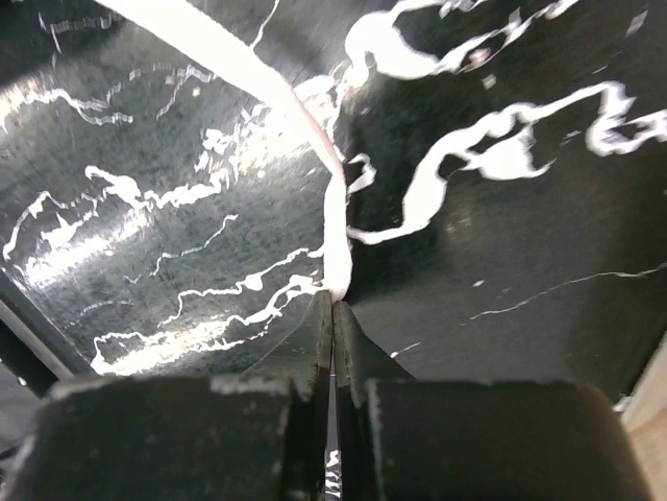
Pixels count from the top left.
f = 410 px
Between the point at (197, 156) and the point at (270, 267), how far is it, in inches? 1.8
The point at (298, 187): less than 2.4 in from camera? No.
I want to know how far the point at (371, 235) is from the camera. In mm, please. 140
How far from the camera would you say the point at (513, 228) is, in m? 0.132
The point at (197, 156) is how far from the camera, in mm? 136
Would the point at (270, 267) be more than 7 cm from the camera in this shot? Yes.
